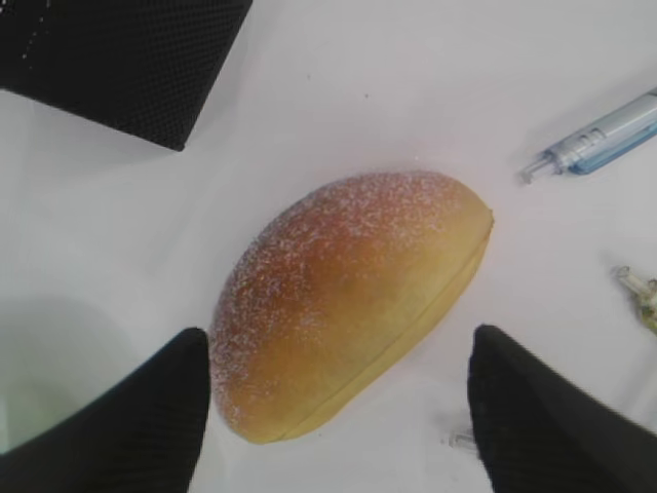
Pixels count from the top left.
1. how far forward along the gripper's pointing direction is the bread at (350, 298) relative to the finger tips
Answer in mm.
26 mm
